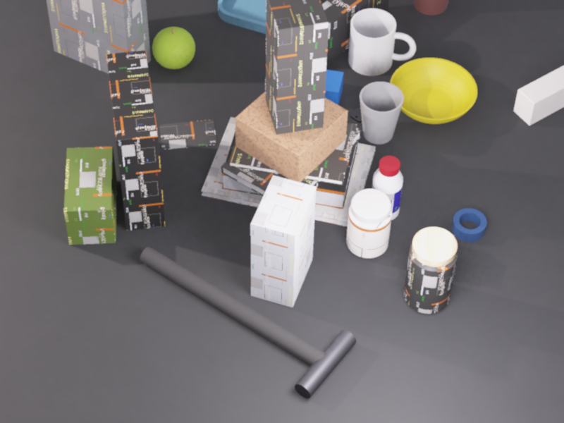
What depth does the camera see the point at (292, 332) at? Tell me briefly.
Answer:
The point at (292, 332) sits 194 cm from the camera.
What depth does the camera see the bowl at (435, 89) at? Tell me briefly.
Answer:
The bowl at (435, 89) sits 224 cm from the camera.
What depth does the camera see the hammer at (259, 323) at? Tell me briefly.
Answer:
The hammer at (259, 323) sits 192 cm from the camera.
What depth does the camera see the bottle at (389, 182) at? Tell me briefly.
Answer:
The bottle at (389, 182) sits 201 cm from the camera.
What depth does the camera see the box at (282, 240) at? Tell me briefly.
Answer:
The box at (282, 240) sits 186 cm from the camera.
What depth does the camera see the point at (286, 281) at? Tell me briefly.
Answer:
The point at (286, 281) sits 192 cm from the camera.
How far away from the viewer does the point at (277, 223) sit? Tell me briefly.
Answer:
From the viewpoint of this photo, the point at (277, 223) is 185 cm away.
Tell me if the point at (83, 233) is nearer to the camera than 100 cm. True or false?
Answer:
false
